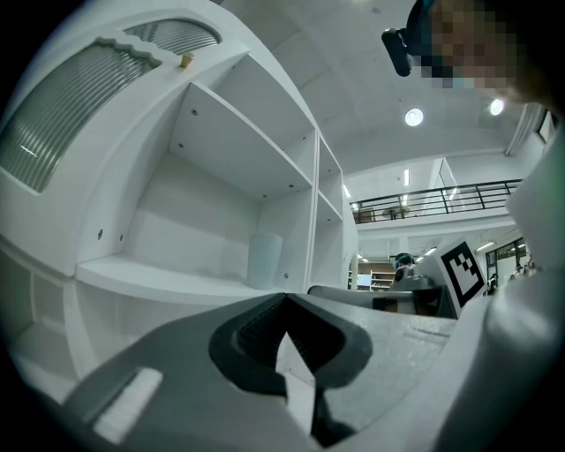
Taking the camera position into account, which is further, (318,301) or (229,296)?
(229,296)

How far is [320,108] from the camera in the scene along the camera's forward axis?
2.77 m

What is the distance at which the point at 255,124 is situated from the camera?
48.8 cm

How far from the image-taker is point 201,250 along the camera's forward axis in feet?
1.14

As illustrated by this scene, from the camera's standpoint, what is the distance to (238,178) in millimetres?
398

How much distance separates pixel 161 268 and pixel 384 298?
16.82 inches

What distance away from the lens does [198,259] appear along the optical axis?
1.104 ft

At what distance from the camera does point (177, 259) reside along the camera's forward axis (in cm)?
29.4

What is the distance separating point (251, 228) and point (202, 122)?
360mm

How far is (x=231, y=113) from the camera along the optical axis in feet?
0.64

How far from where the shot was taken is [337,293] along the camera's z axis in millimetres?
93

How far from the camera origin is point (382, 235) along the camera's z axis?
2.84 metres

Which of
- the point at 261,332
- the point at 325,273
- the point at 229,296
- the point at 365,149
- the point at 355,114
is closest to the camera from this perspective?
the point at 261,332

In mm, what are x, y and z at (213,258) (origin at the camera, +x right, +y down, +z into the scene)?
(-213, 98, 371)

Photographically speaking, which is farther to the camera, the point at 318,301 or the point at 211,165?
the point at 211,165

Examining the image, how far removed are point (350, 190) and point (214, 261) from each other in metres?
5.15

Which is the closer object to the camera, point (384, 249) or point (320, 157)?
point (320, 157)

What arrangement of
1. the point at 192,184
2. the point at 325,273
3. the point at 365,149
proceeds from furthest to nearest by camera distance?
1. the point at 365,149
2. the point at 325,273
3. the point at 192,184

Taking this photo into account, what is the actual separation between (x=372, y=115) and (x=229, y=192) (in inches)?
173.87

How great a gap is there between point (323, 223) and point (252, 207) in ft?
1.16

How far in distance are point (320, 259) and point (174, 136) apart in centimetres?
68.4

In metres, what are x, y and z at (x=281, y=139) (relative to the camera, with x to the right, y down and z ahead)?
(-0.011, -0.400, 0.555)

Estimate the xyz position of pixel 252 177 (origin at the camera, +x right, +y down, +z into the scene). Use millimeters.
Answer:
(-93, -147, 388)
